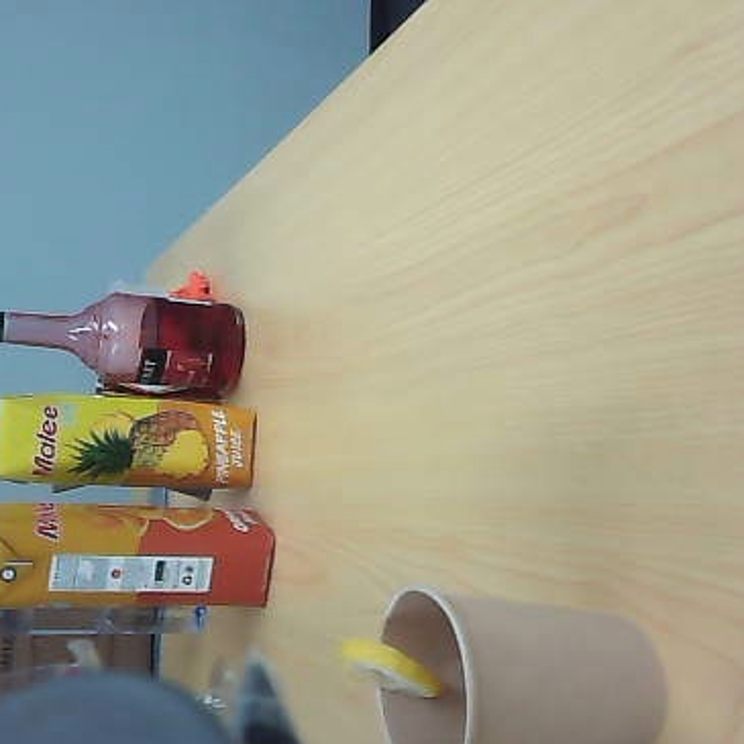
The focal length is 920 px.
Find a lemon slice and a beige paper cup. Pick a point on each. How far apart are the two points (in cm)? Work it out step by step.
Lemon slice: at (396, 671), depth ≈ 37.2 cm
Beige paper cup: at (551, 685), depth ≈ 34.1 cm
Offset in the image plane ≈ 5.2 cm
Depth offset = 37.2 − 34.1 = 3.1 cm
Straight-line distance = √(offset in the image plane² + depth offset²) = √(5.2² + 3.1²) = 6.1 cm
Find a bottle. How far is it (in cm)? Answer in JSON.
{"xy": [155, 345], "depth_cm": 88.5}
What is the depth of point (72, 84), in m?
1.82
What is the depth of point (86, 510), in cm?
75.8
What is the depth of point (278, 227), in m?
0.85
